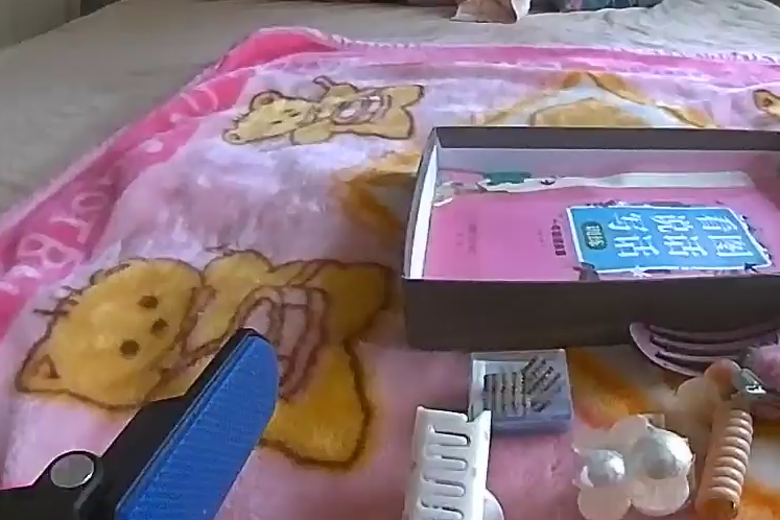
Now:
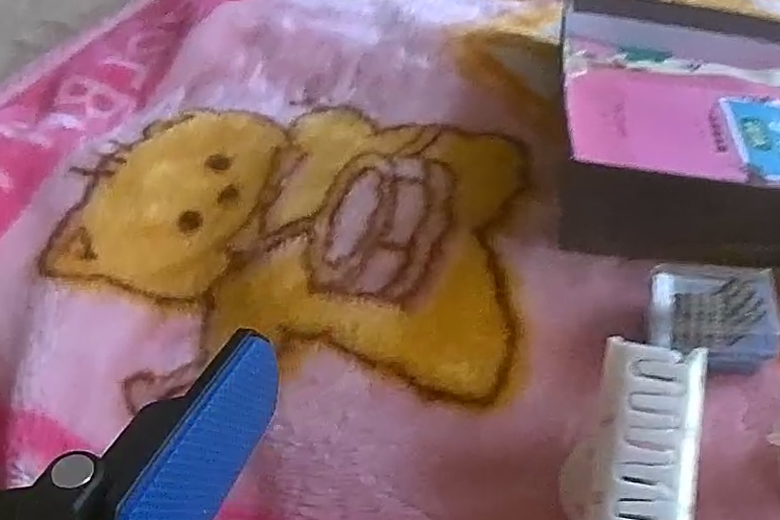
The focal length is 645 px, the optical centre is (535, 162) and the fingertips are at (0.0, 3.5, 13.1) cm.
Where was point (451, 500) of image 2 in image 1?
out of view
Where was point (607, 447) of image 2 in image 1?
[413, 484]
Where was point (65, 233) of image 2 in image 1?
[34, 359]
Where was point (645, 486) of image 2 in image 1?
[441, 510]
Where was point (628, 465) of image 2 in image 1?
[428, 495]
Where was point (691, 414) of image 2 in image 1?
[478, 459]
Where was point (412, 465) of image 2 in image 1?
[290, 511]
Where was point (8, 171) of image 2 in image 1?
out of view
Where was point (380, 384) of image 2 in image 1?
[267, 455]
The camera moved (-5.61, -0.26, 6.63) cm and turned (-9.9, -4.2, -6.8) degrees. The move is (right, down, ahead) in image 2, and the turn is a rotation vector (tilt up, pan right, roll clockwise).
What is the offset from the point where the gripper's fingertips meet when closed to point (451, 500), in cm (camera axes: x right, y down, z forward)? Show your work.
Match in image 1: out of view, so can't triangulate
Estimated depth ≈ 16.4 cm
Right of the camera ≈ -2.4 cm
Down from the camera ≈ 9.6 cm
Offset = (right, down, depth) − fingertips = (-2.4, 9.6, 16.4) − (0.0, 3.5, 13.1) = (-2.4, 6.1, 3.3) cm
Between the fingers? no
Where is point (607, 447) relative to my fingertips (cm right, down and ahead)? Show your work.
Match in image 1: (413, 484)
Lens distortion: too large to triangulate
Estimated depth ≈ 15.3 cm
Right of the camera ≈ 1.8 cm
Down from the camera ≈ 7.3 cm
Offset = (right, down, depth) − fingertips = (1.8, 7.3, 15.3) − (0.0, 3.5, 13.1) = (1.8, 3.8, 2.2) cm
Between the fingers? no
